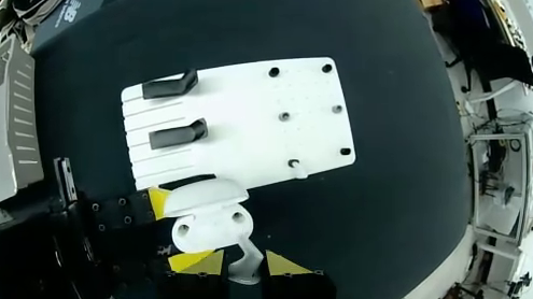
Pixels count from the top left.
The white perforated board at column 249, row 146 measures 0.16 metres across.
The white perforated board at column 249, row 146 sits 0.28 metres from the camera.
